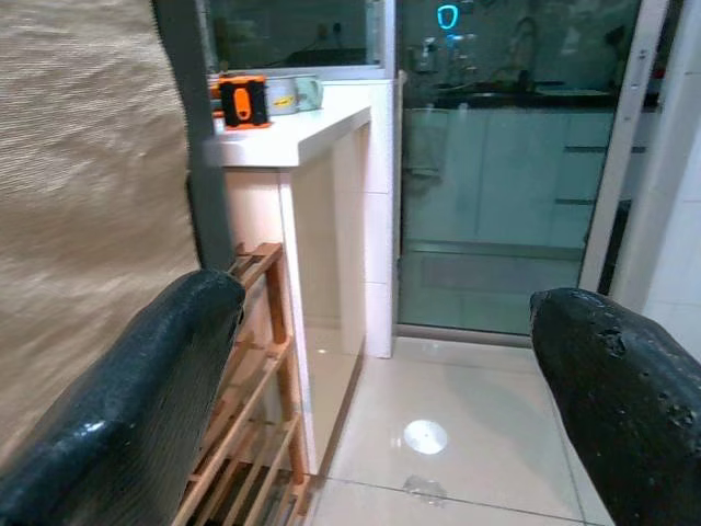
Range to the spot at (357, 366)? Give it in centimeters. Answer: 122.0cm
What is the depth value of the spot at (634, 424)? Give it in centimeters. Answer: 6.8cm
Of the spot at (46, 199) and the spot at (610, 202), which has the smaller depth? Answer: The spot at (46, 199)
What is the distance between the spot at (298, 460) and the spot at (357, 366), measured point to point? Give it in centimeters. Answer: 38.8cm
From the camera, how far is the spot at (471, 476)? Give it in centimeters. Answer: 98.2cm
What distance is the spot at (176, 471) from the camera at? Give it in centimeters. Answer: 7.2cm
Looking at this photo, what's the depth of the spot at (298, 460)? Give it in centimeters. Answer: 86.4cm
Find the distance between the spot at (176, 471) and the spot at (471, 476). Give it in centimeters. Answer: 105.6cm
